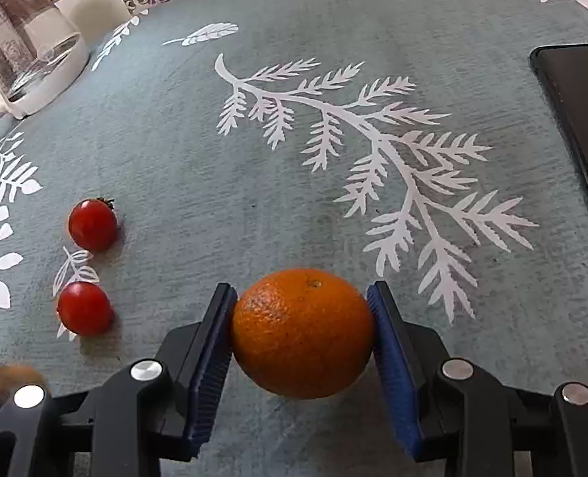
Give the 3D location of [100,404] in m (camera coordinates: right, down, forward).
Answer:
(-0.038, 0.034, 0.069)

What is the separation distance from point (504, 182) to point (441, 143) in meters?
0.038

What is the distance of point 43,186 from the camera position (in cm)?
29.9

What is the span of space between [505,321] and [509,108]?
111 millimetres

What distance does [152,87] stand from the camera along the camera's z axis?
0.320 metres

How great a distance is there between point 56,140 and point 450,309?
373mm

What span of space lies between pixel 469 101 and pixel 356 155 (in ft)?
0.219

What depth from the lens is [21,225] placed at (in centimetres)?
27.4

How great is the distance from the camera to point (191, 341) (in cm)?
9.3

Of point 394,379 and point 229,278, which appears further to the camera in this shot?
point 229,278

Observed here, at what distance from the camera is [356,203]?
0.567 feet

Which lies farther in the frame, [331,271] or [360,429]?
[331,271]

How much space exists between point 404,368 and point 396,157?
0.380 ft

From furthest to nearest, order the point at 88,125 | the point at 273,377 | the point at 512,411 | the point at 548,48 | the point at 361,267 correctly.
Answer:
the point at 88,125, the point at 548,48, the point at 361,267, the point at 273,377, the point at 512,411

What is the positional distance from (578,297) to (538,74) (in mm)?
127

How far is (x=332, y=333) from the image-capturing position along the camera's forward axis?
0.328ft

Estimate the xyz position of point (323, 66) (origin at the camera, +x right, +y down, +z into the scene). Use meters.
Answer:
(0.019, -0.112, 0.247)

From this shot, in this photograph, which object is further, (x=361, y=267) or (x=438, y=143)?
(x=438, y=143)

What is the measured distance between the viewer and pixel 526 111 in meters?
0.168

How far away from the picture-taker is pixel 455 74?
0.200 meters

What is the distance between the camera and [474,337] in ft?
0.396

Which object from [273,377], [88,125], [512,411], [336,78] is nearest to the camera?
[512,411]

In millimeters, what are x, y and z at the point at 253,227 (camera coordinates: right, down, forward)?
(-18, -5, 186)
